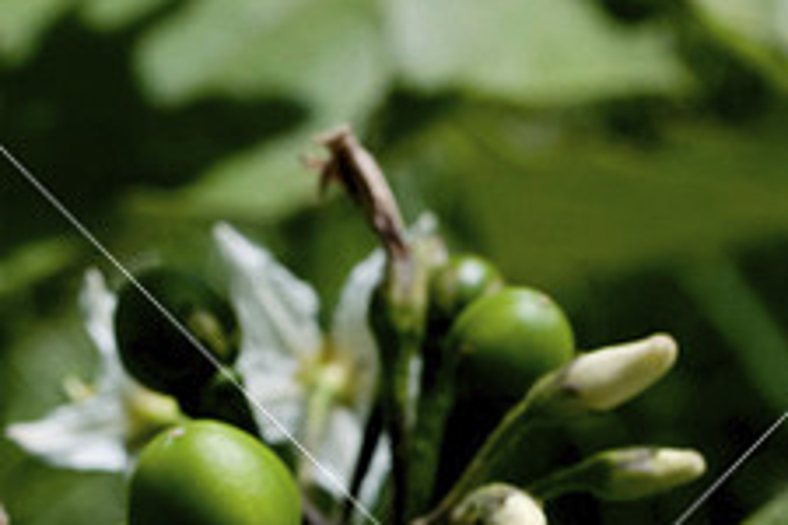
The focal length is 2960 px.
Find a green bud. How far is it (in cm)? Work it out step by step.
Position in the image: (625, 474)
Edges: (534, 488), (702, 463)
Span in pixels = sqrt((702 - 534)**2 + (488 - 463)**2) = 170 px
Real span ~ 1.2 cm
Depth = focal length * real span / span in pixels = 2960 * 1.2 / 170 = 20.9 cm
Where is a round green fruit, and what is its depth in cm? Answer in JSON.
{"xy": [211, 509], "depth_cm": 18.2}
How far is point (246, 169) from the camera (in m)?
0.293
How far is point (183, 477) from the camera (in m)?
0.183
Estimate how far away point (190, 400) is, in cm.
20.7
